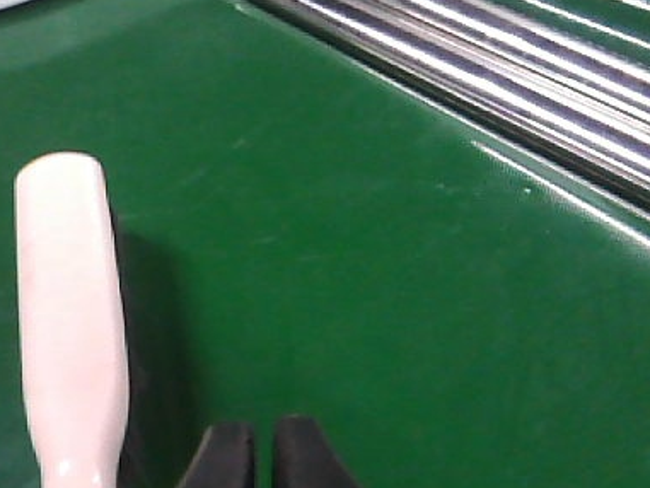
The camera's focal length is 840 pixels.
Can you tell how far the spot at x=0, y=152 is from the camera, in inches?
17.4 in
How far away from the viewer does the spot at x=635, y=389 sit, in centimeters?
33.6 cm
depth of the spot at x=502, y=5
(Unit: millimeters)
501 mm
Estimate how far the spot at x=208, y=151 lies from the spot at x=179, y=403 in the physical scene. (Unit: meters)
0.149 m
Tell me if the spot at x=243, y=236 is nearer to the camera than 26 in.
yes
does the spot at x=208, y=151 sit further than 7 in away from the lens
yes
